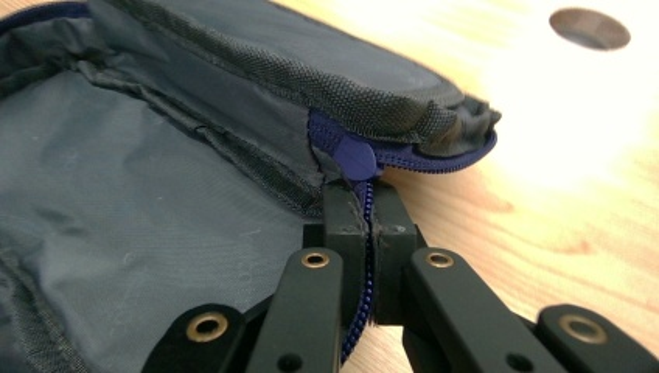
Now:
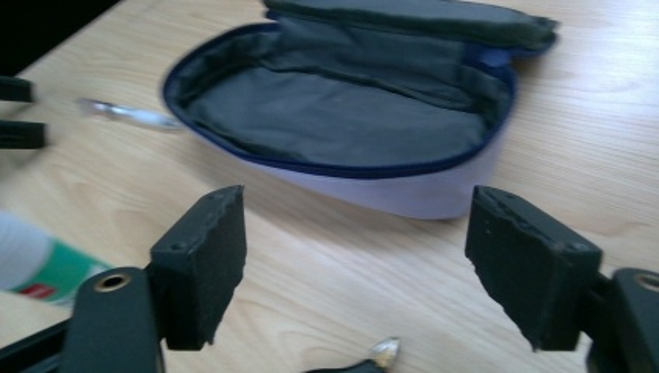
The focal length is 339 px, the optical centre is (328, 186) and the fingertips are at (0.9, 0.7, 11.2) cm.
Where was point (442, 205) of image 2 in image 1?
out of view
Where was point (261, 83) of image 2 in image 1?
[69, 103]
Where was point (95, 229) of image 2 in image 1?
out of view
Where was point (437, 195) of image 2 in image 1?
out of view
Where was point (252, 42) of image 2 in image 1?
[56, 33]
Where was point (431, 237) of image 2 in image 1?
out of view
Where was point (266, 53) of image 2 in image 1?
[82, 51]
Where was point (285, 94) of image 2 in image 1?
[90, 131]
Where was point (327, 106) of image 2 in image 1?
[134, 168]
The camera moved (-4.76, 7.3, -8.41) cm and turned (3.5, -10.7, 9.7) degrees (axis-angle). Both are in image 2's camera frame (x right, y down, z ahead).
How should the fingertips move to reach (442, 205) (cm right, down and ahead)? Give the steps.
In image 1: out of view, so can't triangulate
Depth ≈ 17.4 cm
Right of the camera = (x - centre x) * depth / focal length = (442 - 328) * 17.4 / 339 = 5.9 cm
Down from the camera = (y - centre y) * depth / focal length = (205 - 186) * 17.4 / 339 = 1.0 cm
Offset = (right, down, depth) - fingertips = (5.9, 1.0, 17.4) - (0.9, 0.7, 11.2) = (5.0, 0.3, 6.2) cm
Between the fingers? no
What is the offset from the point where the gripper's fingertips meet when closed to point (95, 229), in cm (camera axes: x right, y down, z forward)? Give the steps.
In image 1: out of view, so can't triangulate
Depth ≈ 23.7 cm
Right of the camera ≈ -16.5 cm
Down from the camera ≈ 3.0 cm
Offset = (right, down, depth) - fingertips = (-16.5, 3.0, 23.7) - (0.9, 0.7, 11.2) = (-17.4, 2.3, 12.5) cm
Between the fingers? no
